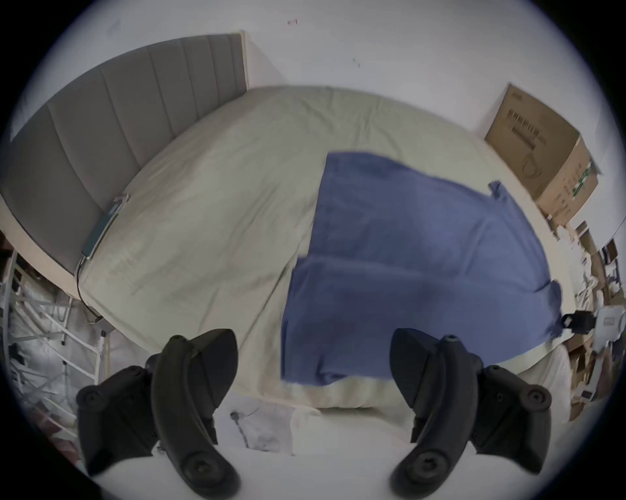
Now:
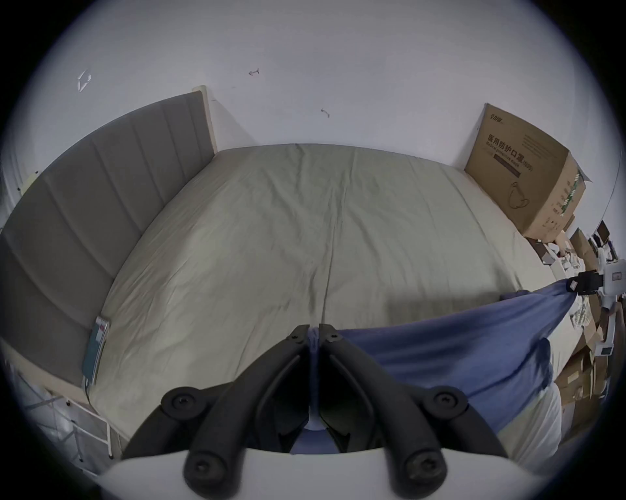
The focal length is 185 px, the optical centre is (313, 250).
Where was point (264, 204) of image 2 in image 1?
[299, 113]
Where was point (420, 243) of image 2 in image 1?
[438, 158]
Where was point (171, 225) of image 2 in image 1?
[208, 126]
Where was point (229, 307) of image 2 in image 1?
[263, 163]
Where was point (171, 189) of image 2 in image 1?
[207, 107]
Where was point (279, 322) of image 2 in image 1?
[312, 173]
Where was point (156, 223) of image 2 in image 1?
[191, 128]
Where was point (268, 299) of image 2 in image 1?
[302, 160]
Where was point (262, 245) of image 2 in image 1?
[298, 132]
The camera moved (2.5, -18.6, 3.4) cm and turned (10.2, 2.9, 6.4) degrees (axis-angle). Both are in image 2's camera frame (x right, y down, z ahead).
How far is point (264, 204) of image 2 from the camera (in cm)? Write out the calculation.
Match in image 1: (299, 113)
Lens distortion: too large to triangulate
Depth by eye ≈ 47.1 cm
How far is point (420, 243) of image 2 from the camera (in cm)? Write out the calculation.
Match in image 1: (438, 158)
Lens distortion: too large to triangulate
Depth by eye ≈ 39.5 cm
